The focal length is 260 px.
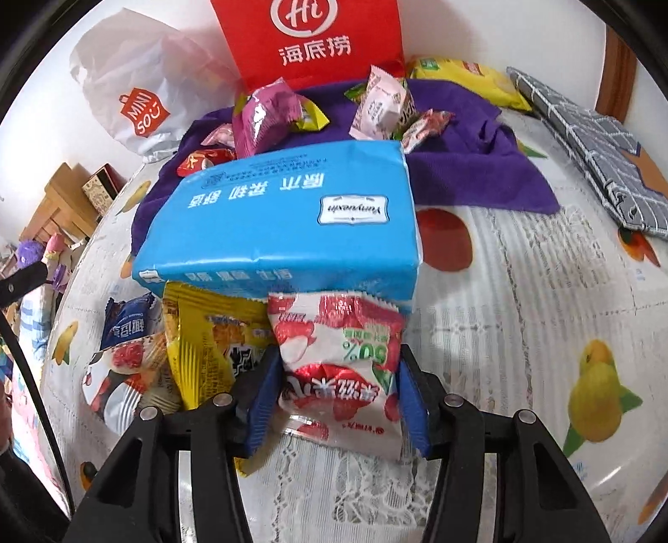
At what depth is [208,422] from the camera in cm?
6.1

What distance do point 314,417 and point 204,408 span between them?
0.153 feet

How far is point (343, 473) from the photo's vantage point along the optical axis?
0.09 metres

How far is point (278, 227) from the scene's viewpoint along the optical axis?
10.4 cm

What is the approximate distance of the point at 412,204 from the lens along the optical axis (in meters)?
0.10

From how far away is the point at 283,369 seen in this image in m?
0.10

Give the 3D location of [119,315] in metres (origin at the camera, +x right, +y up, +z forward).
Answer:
(-0.176, -0.033, 0.155)

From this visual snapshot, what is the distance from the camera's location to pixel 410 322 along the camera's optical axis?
5.17 inches

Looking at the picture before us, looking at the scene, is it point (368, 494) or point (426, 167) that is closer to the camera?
point (368, 494)

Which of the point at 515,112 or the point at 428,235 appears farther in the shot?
the point at 515,112

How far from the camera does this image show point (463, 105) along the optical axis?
21.4 centimetres

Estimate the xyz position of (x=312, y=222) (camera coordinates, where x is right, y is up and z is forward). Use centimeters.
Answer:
(-0.9, 1.9, 10.1)

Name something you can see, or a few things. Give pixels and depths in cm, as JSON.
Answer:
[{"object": "yellow snack bag", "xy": [204, 335], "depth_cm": 9.1}, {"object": "red-and-white snack packet", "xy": [338, 369], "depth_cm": 9.1}, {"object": "blue tissue pack", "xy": [284, 217], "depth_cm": 10.6}, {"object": "dark blue packet", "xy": [128, 323], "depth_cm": 15.1}]

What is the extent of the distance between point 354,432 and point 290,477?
0.04 meters

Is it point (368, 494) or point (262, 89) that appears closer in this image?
point (368, 494)

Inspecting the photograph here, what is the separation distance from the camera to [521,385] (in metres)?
0.10

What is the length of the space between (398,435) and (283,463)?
0.191 ft

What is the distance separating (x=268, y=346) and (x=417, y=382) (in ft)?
0.20
